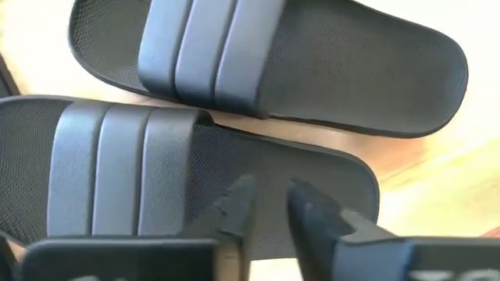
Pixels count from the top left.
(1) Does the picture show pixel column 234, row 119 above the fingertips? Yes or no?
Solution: yes
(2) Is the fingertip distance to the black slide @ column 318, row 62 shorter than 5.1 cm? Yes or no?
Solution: no
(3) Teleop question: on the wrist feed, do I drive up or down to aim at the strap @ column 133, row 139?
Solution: up
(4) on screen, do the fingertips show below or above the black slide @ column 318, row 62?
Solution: below
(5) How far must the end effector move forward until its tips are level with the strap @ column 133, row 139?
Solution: 2.7 cm
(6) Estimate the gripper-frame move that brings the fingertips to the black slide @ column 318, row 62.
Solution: 3.5 cm right / 4.8 cm up / 8.3 cm forward
